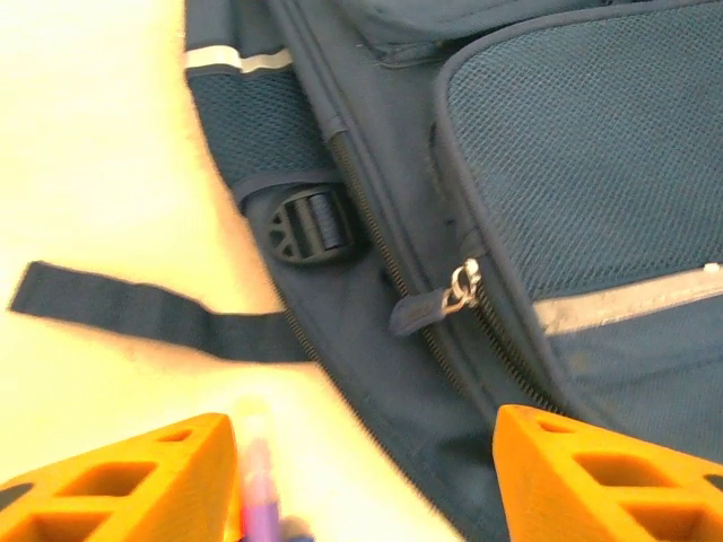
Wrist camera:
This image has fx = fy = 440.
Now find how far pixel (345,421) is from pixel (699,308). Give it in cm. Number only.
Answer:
14.2
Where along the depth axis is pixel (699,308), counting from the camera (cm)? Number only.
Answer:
12.5
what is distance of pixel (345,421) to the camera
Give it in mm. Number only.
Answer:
201
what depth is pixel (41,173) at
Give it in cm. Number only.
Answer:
22.4
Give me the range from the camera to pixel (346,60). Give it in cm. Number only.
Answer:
17.9
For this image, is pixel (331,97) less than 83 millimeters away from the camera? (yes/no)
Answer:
no
